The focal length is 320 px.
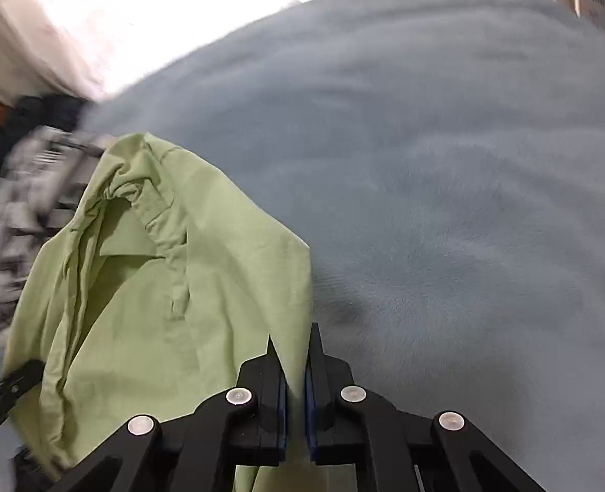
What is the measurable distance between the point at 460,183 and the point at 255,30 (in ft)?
2.070

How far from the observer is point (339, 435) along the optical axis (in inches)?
2.80

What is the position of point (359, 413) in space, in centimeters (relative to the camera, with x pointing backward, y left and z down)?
(-7.3, -1.5, 4.3)

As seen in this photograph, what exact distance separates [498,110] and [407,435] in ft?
1.306

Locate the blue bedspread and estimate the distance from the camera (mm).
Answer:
[484, 212], 263 mm

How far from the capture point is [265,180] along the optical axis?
0.369 metres

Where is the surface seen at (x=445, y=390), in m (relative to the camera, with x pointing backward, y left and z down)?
(-0.199, -0.106, 0.103)

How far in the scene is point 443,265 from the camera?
25.3cm

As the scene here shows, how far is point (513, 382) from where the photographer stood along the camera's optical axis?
0.183 metres

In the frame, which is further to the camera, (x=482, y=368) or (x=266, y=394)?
(x=482, y=368)

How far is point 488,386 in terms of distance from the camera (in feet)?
0.621

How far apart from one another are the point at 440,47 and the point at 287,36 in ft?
1.063

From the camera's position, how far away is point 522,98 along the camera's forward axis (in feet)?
1.034

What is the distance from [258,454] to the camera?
6.4cm

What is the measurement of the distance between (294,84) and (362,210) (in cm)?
27.6

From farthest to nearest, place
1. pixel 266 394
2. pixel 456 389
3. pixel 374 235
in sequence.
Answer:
pixel 374 235 → pixel 456 389 → pixel 266 394

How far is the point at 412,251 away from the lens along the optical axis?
26.9cm

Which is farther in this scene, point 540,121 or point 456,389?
point 540,121
